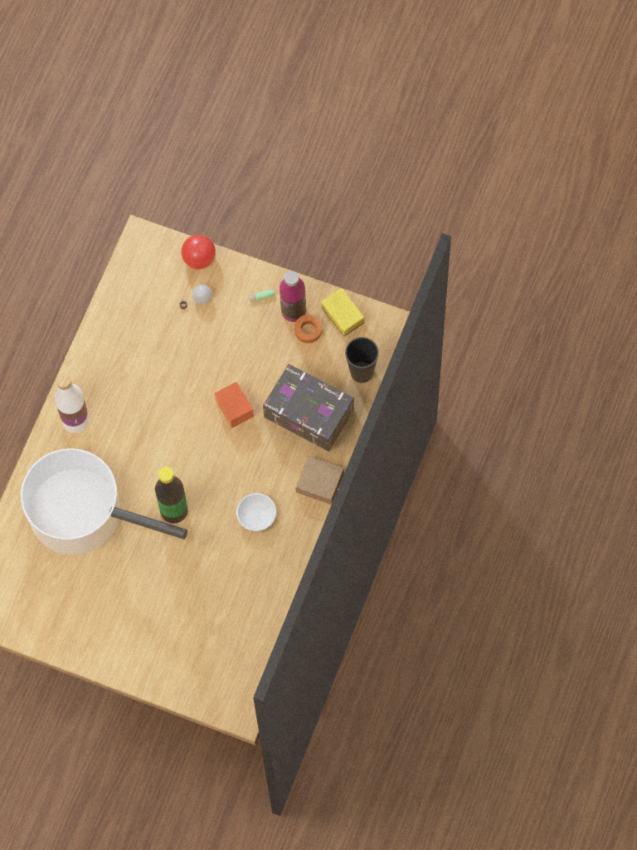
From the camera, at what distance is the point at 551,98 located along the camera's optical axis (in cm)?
628.1

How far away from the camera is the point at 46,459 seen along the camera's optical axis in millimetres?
5184

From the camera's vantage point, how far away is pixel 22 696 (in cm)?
575.0

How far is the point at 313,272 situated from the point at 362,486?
1.227m

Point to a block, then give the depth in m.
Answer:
(234, 404), 5.281 m

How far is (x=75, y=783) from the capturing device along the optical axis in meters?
5.675

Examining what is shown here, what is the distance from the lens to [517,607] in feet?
19.049

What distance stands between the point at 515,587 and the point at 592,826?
0.590m

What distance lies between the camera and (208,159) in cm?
623.6

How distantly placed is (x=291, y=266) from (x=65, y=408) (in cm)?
111.4

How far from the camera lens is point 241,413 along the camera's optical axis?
5273 millimetres

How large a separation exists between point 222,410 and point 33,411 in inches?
33.53

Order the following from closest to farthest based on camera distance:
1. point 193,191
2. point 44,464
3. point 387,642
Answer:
point 44,464
point 387,642
point 193,191

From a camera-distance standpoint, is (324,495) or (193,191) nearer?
(324,495)

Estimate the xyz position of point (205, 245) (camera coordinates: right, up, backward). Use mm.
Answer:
(-247, 392, -5390)

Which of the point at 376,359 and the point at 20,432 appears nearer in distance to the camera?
the point at 376,359

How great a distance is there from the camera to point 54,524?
17.177 ft

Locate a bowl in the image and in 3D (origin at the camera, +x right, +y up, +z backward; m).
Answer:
(256, 511), at (-0.131, -0.184, -5.238)

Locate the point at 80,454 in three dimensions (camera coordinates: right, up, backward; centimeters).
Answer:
(-50.2, -6.2, -519.5)
